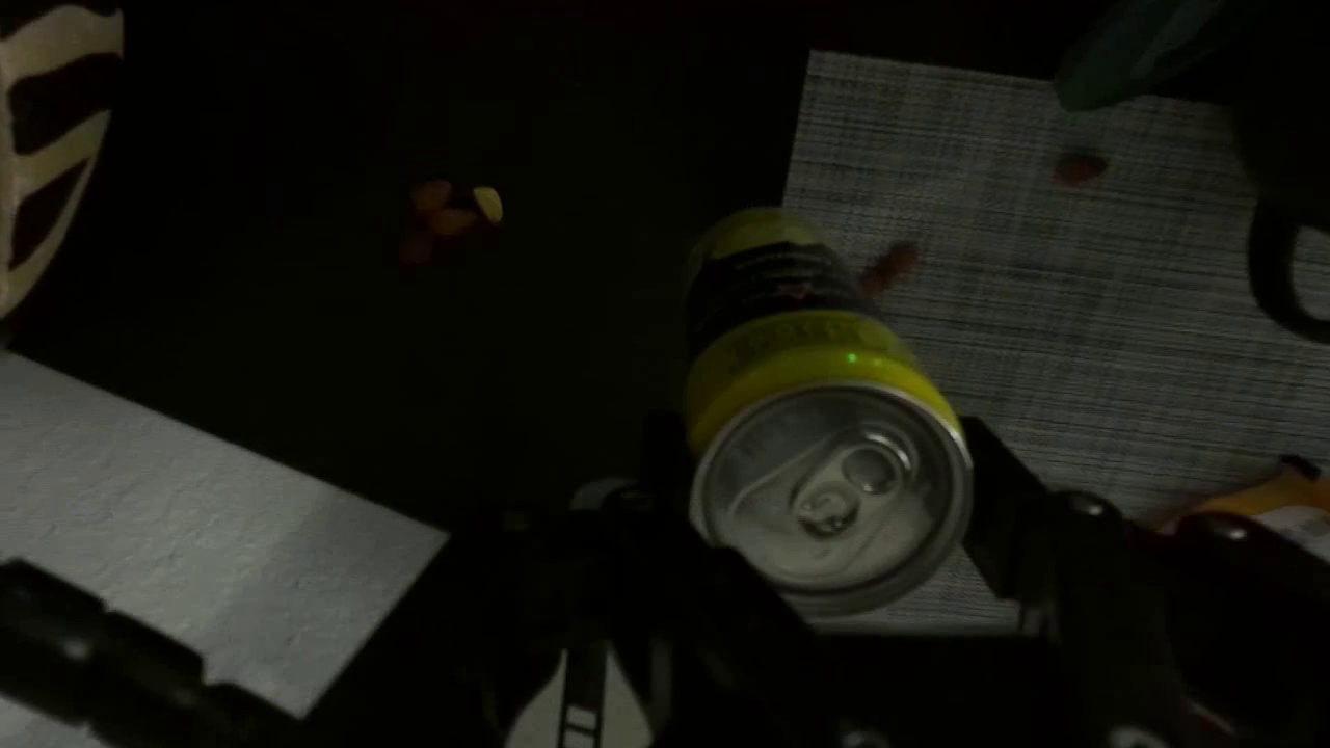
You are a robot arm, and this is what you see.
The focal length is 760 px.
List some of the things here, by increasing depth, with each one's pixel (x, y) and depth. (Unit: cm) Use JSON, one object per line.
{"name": "black mug", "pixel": [1282, 117], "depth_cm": 25.3}
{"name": "gray woven placemat", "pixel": [1079, 289], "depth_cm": 33.6}

